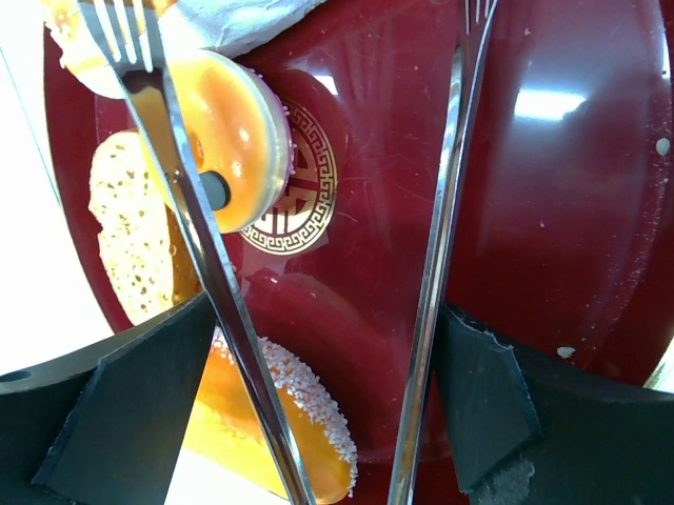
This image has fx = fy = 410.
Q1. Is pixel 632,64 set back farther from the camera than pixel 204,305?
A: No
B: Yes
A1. A

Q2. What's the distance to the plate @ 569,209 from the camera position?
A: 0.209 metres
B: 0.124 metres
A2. B

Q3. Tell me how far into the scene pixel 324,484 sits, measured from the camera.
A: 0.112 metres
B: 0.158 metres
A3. B

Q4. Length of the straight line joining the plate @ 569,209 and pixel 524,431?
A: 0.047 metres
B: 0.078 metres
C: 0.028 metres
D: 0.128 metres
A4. B

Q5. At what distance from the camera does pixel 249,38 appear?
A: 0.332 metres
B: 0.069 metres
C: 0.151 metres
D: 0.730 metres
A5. C

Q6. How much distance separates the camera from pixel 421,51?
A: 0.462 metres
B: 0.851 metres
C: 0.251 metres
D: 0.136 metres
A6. D

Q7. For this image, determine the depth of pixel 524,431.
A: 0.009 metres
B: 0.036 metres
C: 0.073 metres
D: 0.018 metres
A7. C

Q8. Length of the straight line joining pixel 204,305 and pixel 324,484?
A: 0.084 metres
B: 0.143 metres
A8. A

